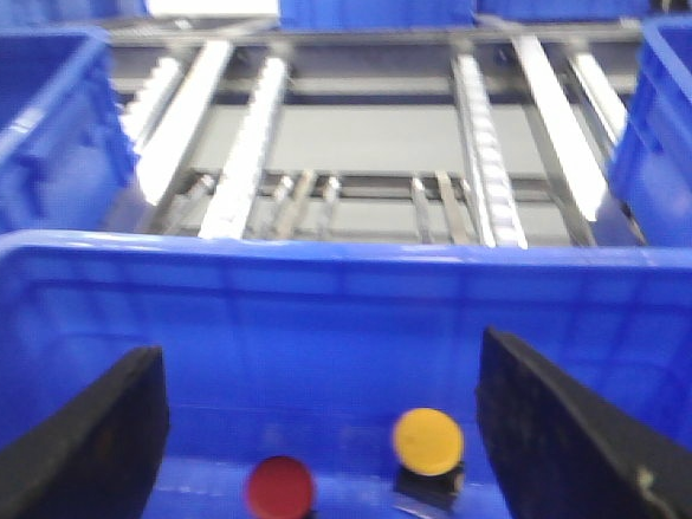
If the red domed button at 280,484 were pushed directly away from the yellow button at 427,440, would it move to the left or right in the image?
left
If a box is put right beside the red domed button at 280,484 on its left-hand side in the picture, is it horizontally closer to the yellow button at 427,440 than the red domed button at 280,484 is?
no
